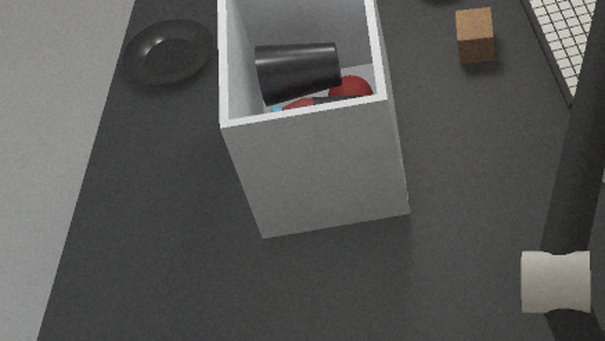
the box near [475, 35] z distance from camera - 5 feet
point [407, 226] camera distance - 5 feet
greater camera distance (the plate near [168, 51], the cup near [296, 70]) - The plate
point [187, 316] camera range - 5 feet
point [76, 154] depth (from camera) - 10 feet
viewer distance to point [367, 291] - 5 feet
